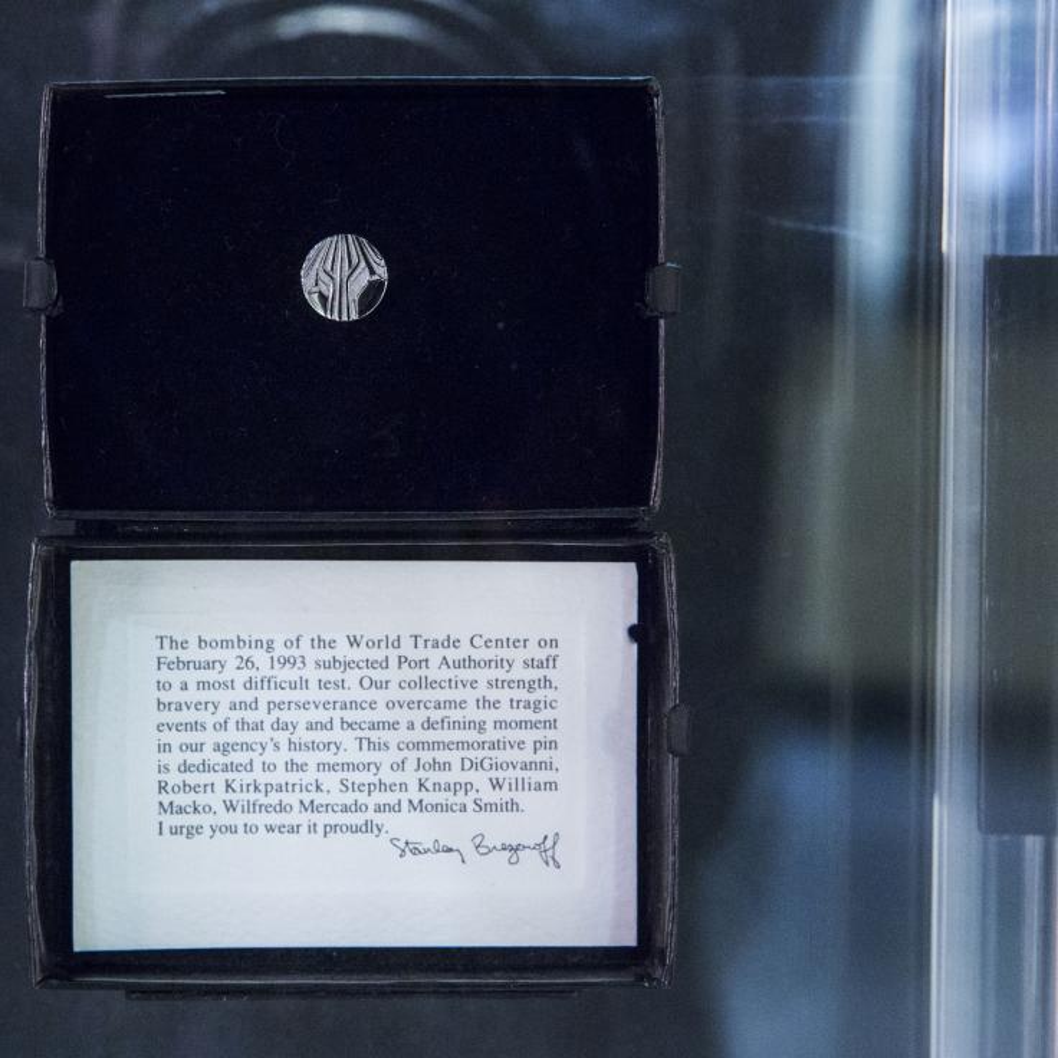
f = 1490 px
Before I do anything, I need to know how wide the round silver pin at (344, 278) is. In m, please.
~0.014 m
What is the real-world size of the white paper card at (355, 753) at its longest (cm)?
~9.4 cm
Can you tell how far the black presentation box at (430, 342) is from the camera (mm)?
~243 mm
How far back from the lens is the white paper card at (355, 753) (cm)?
~25.0 cm
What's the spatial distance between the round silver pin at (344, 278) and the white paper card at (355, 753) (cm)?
~7.9 cm
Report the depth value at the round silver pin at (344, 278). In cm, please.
~24.1 cm
